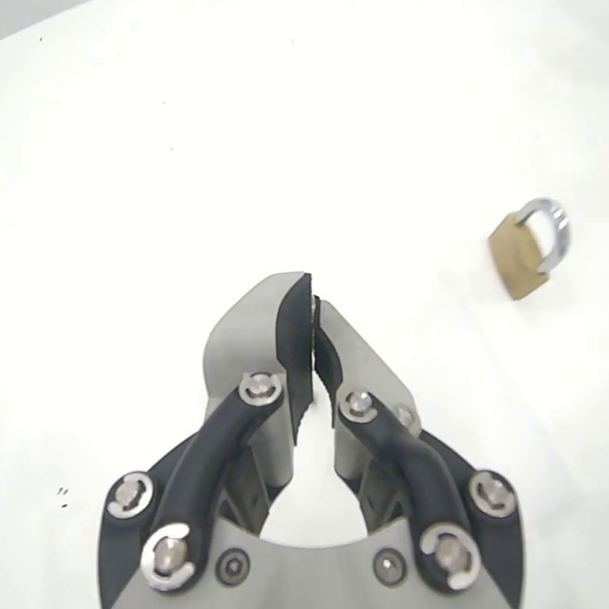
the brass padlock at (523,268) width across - 40 mm
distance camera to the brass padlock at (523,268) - 209 mm
